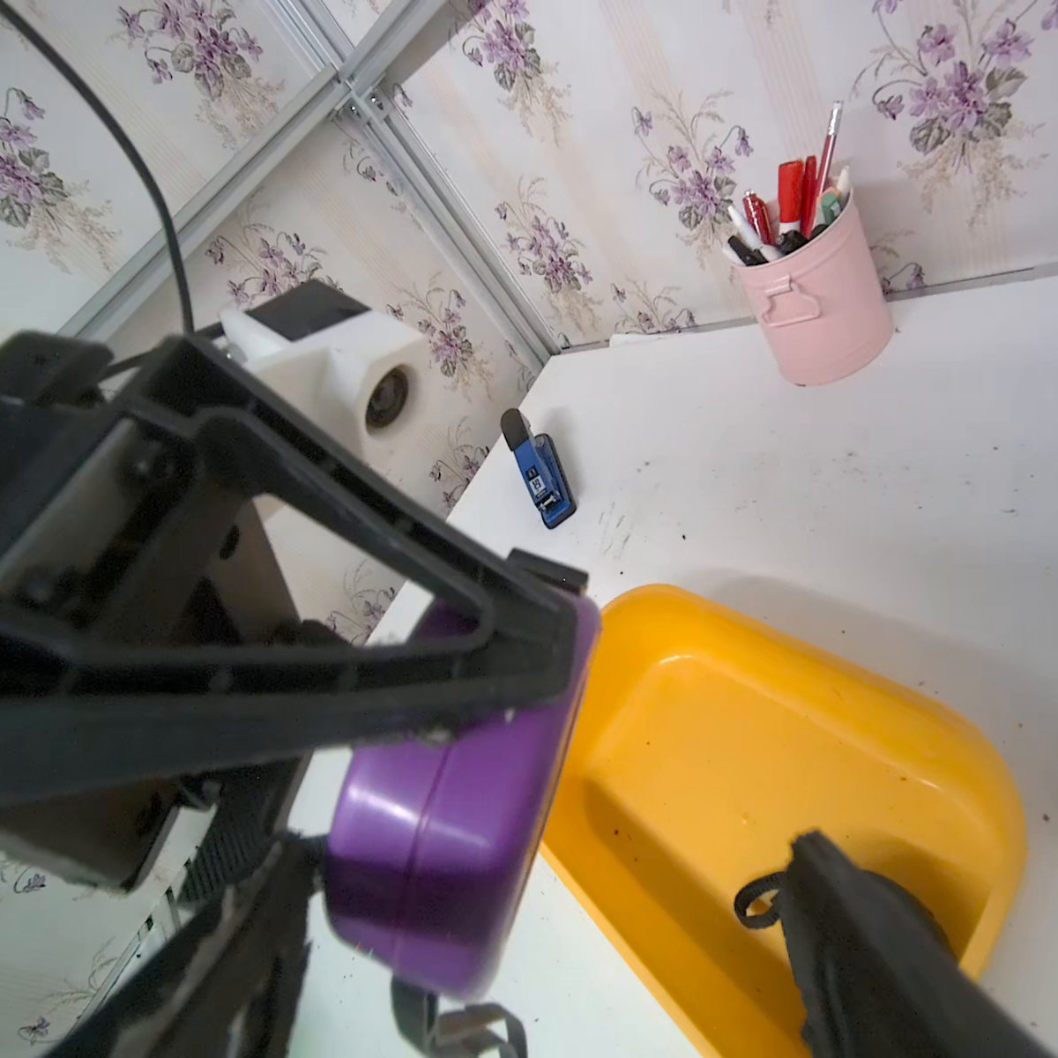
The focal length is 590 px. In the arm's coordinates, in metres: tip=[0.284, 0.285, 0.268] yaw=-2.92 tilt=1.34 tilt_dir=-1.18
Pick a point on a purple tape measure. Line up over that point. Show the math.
Purple tape measure: at (444, 860)
Spot straight below the gripper: (538, 864)
Offset right in the picture ≈ -0.007 m
Offset up in the picture ≈ -0.001 m
Picture right, in the arm's axes = (cos(yaw), sin(yaw)) = (cos(-2.92), sin(-2.92)) = (-0.976, -0.220)
Picture up, in the arm's axes = (-sin(yaw), cos(yaw)) = (0.220, -0.976)
Move = offset right × picture right + offset up × picture up = -0.007 × (-0.976, -0.220) + (-0.001) × (0.220, -0.976) = (0.007, 0.003) m
Target = tip + move = (0.284, 0.285) + (0.007, 0.003) = (0.291, 0.288) m
Length of the move = √(0.007² + 0.003²) = 0.008 m
Lined up before the move (within 0.02 m)? 0.008 < 0.02, so yes
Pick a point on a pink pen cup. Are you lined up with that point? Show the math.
Pink pen cup: at (819, 302)
Spot straight below the gripper: (538, 864)
Offset right in the picture ≈ 0.119 m
Offset up in the picture ≈ 0.392 m
Picture right, in the arm's axes = (cos(yaw), sin(yaw)) = (cos(-2.92), sin(-2.92)) = (-0.976, -0.220)
Picture up, in the arm's axes = (-sin(yaw), cos(yaw)) = (0.220, -0.976)
Move = offset right × picture right + offset up × picture up = 0.119 × (-0.976, -0.220) + 0.392 × (0.220, -0.976) = (-0.030, -0.409) m
Target = tip + move = (0.284, 0.285) + (-0.030, -0.409) = (0.254, -0.124) m
Length of the move = √((-0.030)² + (-0.409)²) = 0.410 m
Lined up (within 0.02 m)? 0.410 ≥ 0.02, so no
